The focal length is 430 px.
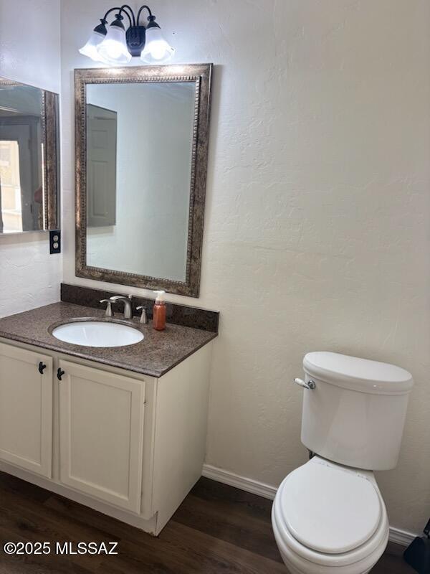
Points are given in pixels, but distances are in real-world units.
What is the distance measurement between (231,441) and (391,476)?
739mm

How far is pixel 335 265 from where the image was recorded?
1806 mm

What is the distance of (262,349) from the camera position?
1.99 m

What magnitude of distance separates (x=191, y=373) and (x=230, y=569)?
30.2 inches

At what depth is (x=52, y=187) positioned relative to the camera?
217 cm

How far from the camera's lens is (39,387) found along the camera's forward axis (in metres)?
1.83

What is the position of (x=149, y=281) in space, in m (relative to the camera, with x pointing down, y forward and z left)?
(-0.03, 2.15, 0.32)

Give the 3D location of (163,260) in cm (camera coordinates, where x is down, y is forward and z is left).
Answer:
(-13, 210, 25)

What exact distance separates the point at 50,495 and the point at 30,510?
0.38 ft

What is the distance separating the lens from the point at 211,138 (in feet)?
6.29

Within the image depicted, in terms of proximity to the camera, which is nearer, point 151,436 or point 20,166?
point 151,436

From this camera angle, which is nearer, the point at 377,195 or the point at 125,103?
the point at 377,195

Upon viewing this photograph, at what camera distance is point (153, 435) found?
65.2 inches

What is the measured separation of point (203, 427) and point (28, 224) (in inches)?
50.9

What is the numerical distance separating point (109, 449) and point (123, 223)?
1.06 meters

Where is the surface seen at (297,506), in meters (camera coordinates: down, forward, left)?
(0.72, 1.42, -0.27)

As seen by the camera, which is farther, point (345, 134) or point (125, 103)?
point (125, 103)

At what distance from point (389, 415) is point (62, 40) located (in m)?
2.25

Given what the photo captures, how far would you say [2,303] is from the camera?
80.4 inches

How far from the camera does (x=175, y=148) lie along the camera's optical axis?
6.46 feet

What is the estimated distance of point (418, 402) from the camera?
1.77 metres
